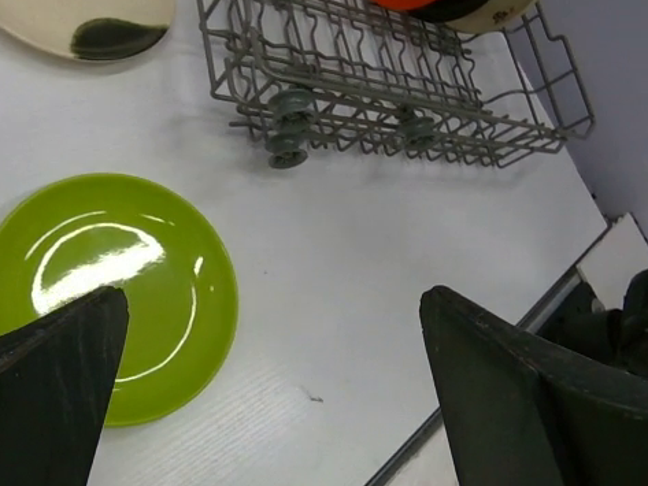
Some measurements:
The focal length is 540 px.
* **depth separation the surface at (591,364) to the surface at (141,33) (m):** 0.29
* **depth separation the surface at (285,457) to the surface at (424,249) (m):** 0.14
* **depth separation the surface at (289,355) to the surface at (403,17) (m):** 0.21
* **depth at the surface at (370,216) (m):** 0.47
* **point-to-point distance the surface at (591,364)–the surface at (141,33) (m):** 0.38
